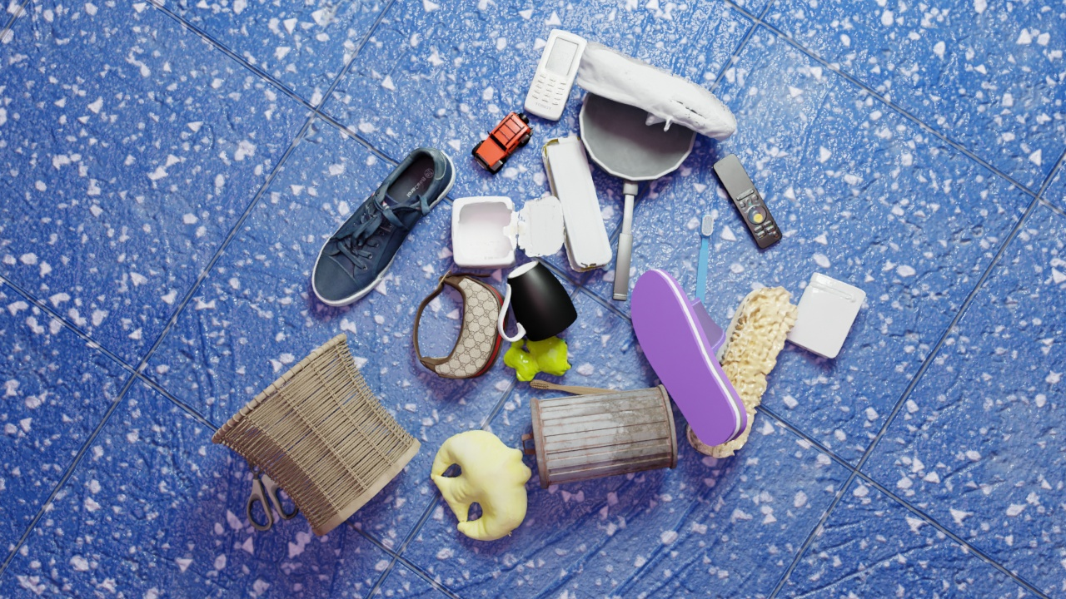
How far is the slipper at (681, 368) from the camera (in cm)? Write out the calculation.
Edge pixels: (641, 275), (741, 433)
Physical size across the line of sight ≈ 27.1 cm
Size in pixels = sqrt((741 - 641)^2 + (433 - 275)^2) = 187 px
Focal length ≈ 760 px
Depth = focal length * physical size / size in pixels = 760 * 27.1 / 187 = 110.1 cm
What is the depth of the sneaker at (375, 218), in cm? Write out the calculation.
Edge pixels: (449, 158), (318, 298)
Physical size across the line of sight ≈ 28.5 cm
Size in pixels = sqrt((449 - 318)^2 + (298 - 158)^2) = 192 px
Depth = focal length * physical size / size in pixels = 760 * 28.5 / 192 = 112.8 cm
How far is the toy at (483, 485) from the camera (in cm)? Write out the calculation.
Edge pixels: (480, 429), (480, 540)
Physical size across the line of sight ≈ 16.5 cm
Size in pixels = 540 - 429 = 111 px
Depth = focal length * physical size / size in pixels = 760 * 16.5 / 111 = 113.0 cm
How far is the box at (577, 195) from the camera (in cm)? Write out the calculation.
Edge pixels: (559, 138), (593, 269)
Physical size across the line of sight ≈ 20.6 cm
Size in pixels = sqrt((593 - 559)^2 + (269 - 138)^2) = 135 px
Depth = focal length * physical size / size in pixels = 760 * 20.6 / 135 = 116.0 cm
